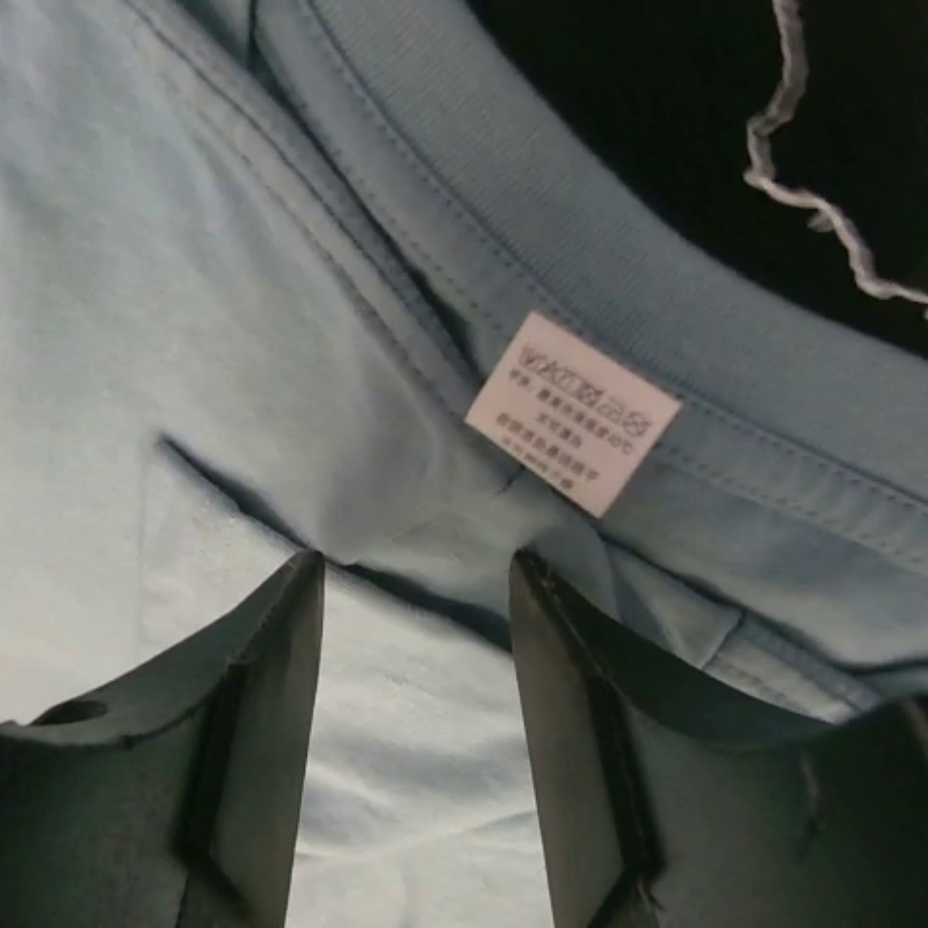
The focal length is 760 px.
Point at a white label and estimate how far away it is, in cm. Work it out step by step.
Position in the image: (559, 406)
Edge pixels: (497, 366), (640, 461)
Apparent size = √((640 − 497)² + (461 − 366)²) = 172 px
Physical size ≈ 2.7 cm
Distance from the camera = focal length × physical size / apparent size = 760 × 2.7 / 172 = 11.9 cm
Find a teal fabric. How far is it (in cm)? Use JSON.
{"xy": [207, 368], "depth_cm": 14.8}
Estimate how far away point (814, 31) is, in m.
0.082
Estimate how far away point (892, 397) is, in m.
0.102
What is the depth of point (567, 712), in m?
0.095
